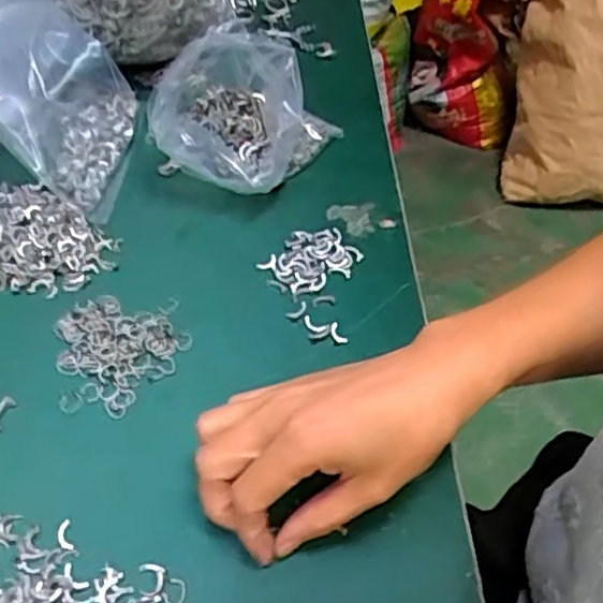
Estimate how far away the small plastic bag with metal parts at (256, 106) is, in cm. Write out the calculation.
Edges: (157, 148), (293, 47)
Physical size ≈ 11.5 cm
Apparent size = √((293 − 157)² + (148 − 47)²) = 169 px
Focal length ≈ 700 px
Distance from the camera = focal length × physical size / apparent size = 700 × 11.5 / 169 = 47.6 cm
